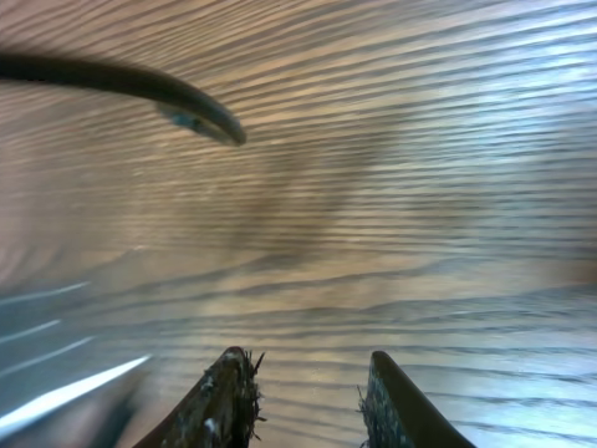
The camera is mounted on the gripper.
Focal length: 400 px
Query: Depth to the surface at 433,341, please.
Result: Somewhere near 139 millimeters.
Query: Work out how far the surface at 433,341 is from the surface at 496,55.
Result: About 95 millimeters apart.
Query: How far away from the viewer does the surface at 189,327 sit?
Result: Somewhere near 212 millimeters.
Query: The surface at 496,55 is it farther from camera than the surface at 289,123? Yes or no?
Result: no
